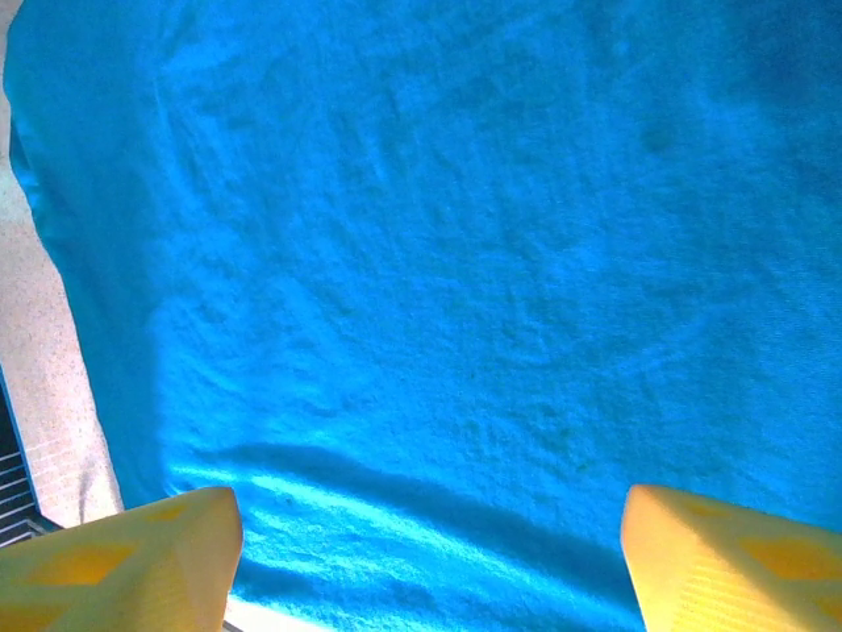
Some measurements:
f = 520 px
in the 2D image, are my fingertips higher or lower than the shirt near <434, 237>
lower
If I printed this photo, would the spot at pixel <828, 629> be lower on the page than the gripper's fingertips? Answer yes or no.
yes
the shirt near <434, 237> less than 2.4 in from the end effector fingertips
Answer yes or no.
no
